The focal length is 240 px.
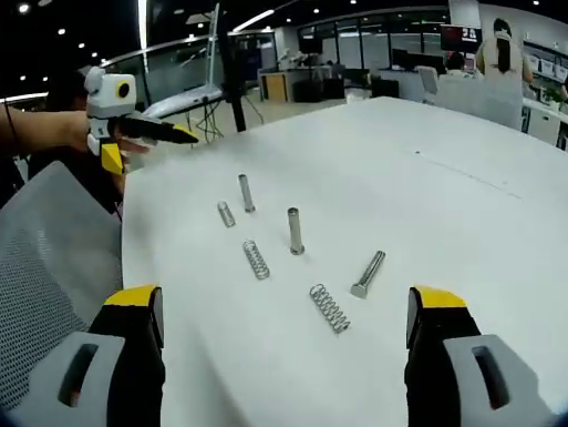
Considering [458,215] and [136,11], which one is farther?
[136,11]

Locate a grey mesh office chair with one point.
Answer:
(19, 271)

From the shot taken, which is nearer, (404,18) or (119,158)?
(119,158)

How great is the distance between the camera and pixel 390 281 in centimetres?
22.1

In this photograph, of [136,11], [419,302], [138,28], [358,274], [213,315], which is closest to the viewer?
[419,302]

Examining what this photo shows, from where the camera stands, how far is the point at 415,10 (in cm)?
299.9

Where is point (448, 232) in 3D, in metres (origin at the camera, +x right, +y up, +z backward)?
(0.220, -0.031, -0.258)

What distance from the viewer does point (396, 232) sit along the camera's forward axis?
0.278 m

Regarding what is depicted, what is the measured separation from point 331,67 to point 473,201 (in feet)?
18.491

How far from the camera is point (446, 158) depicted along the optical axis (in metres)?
0.434

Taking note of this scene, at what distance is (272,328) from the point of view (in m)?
0.197

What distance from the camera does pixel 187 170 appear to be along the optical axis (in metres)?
0.527

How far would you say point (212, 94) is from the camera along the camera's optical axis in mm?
529

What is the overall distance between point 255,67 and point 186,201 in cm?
591.5

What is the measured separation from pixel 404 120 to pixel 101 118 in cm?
85.1

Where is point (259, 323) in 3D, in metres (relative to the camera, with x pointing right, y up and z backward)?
(-0.022, -0.104, -0.204)

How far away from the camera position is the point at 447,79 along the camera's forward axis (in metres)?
0.772

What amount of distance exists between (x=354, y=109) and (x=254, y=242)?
0.814 m
